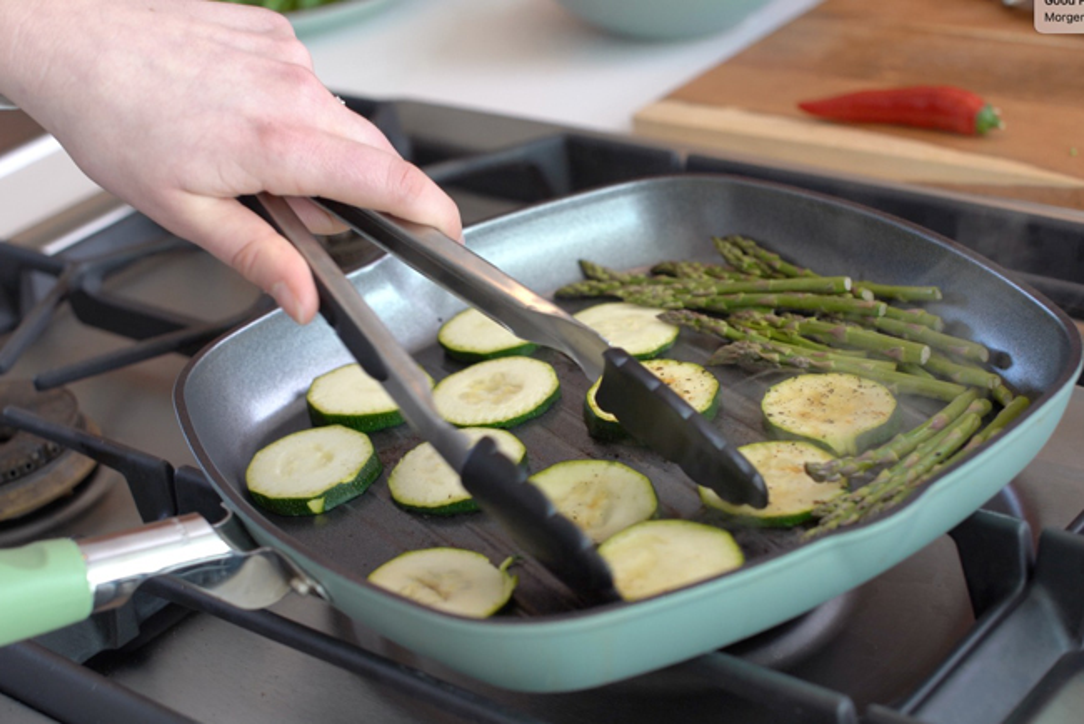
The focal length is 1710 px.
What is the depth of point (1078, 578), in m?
0.538
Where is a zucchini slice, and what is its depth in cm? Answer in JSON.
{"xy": [667, 556], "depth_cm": 55.3}
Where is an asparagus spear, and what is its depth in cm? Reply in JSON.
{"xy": [704, 287], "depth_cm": 70.8}
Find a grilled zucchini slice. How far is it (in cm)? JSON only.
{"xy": [449, 581], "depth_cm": 56.1}
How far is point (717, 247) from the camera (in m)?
0.729
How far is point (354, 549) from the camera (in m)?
0.598
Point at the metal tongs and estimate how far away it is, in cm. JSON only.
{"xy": [529, 324], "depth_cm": 59.2}
